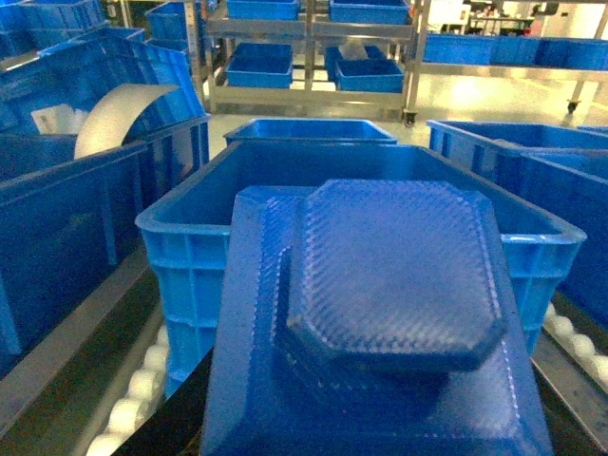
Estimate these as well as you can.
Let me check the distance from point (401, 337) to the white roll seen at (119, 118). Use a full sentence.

The distance of point (401, 337) from the white roll seen at (119, 118) is about 626 mm.

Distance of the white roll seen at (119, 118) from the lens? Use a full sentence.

Seen from the camera, the white roll seen at (119, 118) lies at a depth of 574 mm.

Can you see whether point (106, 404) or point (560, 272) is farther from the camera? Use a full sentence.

Comparing point (106, 404) with point (560, 272), the object at greater depth is point (106, 404).

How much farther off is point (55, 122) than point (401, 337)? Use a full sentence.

From the viewpoint, point (55, 122) is farther than point (401, 337) by approximately 596 mm.

